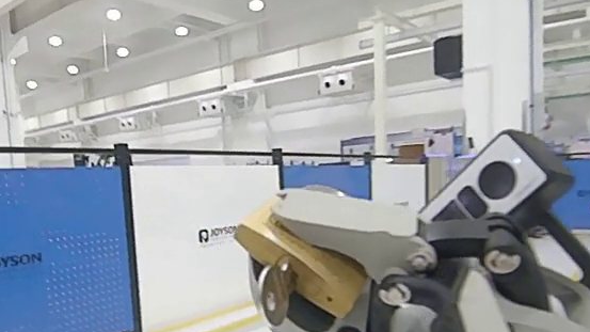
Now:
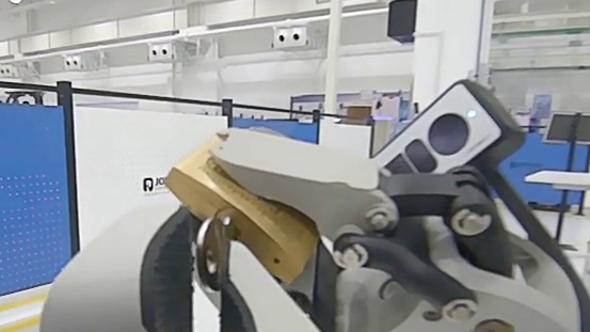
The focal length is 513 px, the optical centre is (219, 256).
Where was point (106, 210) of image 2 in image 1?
[163, 262]
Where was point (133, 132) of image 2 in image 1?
[187, 187]
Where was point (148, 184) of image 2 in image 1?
[204, 235]
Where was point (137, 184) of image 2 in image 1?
[192, 235]
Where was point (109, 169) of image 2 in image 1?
[165, 222]
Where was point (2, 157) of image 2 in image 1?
[66, 217]
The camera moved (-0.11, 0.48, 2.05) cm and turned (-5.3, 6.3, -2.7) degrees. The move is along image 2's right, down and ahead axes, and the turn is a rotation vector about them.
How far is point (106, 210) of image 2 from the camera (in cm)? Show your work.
Match in image 1: (163, 262)
Lens distortion: small
Without the rotation = (163, 262) rotated by (5.3, -6.3, 2.7) degrees = (106, 210)
Disparity in x = 106 − 106 = 0 px, too small to triangulate
Depth by eye ≈ 295.6 cm
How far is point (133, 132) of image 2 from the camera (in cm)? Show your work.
Match in image 1: (187, 187)
Lens distortion: small
Without the rotation = (187, 187) rotated by (5.3, -6.3, 2.7) degrees = (133, 134)
Disparity in y = 134 − 132 = 2 px, too small to triangulate
Depth by eye ≈ 303.8 cm
